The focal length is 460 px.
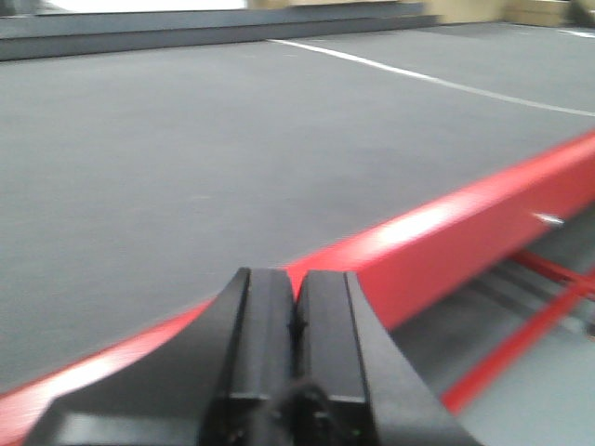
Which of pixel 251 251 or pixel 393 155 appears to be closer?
pixel 251 251

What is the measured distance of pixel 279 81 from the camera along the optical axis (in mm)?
896

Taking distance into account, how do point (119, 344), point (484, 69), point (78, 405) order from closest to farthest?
point (78, 405), point (119, 344), point (484, 69)

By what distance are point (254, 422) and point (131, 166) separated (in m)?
0.474

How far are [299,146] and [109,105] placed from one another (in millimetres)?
338

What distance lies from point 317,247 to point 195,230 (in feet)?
0.356

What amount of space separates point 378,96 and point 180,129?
0.370 m

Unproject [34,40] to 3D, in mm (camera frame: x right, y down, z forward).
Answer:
(-547, -353, 1007)

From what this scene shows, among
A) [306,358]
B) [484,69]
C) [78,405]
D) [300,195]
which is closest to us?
[78,405]

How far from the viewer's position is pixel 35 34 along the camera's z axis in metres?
1.009

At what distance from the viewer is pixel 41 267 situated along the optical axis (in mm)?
348

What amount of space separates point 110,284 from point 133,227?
0.082 meters

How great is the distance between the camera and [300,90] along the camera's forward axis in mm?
829

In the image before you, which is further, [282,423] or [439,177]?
[439,177]

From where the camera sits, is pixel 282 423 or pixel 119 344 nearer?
pixel 282 423

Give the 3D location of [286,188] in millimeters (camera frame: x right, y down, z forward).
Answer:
(0, -15, 475)

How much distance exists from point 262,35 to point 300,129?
0.811 m

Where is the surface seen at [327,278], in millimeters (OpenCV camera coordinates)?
(10, 19, 116)

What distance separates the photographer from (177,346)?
0.273ft

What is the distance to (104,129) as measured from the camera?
622mm

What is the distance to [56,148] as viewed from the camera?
22.01 inches

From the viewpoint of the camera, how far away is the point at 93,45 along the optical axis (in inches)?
42.92

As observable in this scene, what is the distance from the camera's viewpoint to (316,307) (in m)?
0.103
